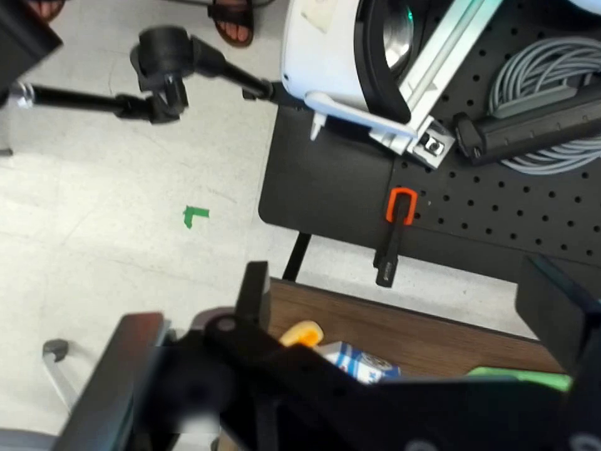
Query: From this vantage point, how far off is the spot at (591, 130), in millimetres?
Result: 440 mm
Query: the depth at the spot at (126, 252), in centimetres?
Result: 155 cm
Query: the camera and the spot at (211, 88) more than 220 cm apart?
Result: no
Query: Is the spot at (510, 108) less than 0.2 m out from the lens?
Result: no
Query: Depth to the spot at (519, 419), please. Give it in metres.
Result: 0.09 m
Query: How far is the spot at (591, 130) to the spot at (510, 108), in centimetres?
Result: 8 cm
